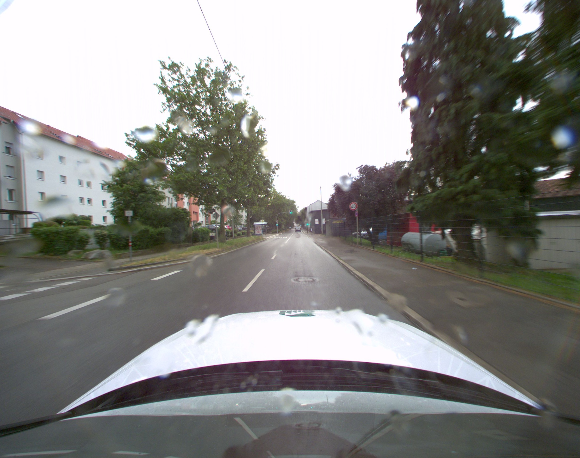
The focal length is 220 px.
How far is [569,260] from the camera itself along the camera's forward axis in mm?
7860

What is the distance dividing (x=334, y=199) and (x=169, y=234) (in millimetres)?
15606

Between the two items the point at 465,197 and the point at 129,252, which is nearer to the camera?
the point at 465,197

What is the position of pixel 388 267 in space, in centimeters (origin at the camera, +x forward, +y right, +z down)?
(742, 323, 133)

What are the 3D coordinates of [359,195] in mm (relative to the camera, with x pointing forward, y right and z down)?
(16293, 4871, -2400)

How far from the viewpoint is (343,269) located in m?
7.93

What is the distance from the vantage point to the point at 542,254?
25.8ft

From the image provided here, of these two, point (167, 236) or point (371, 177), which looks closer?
point (371, 177)

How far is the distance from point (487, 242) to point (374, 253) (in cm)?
467

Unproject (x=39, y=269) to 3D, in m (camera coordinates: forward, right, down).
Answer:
(10.31, -12.08, 1.94)

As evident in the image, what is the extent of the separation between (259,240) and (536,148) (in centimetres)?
2520

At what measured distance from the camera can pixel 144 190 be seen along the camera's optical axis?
22.2 metres

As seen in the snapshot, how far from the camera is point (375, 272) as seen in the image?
6724 mm

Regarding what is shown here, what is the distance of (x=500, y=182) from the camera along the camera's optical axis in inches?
257

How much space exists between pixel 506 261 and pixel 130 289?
43.2 feet

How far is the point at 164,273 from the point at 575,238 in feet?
49.6

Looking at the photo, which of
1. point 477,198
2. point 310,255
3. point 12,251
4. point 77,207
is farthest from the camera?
point 77,207

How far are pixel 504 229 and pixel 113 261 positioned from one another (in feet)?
62.3

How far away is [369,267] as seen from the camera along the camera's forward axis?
7.57 metres

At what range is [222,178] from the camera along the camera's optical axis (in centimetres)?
1482

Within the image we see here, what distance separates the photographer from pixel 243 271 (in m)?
8.03

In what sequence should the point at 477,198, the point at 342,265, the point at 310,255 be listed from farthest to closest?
the point at 310,255
the point at 342,265
the point at 477,198

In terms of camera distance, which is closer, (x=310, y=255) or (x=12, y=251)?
(x=310, y=255)
